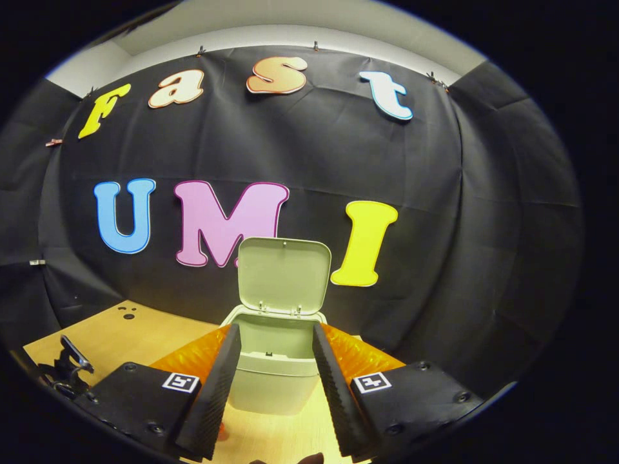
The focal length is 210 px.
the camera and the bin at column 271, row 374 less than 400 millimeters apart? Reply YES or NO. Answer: YES
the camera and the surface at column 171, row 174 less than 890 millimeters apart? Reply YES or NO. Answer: YES
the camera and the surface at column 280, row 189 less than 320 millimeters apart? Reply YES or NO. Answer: NO
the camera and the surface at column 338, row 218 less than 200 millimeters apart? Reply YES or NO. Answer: NO
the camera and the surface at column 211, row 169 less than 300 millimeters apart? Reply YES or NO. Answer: NO
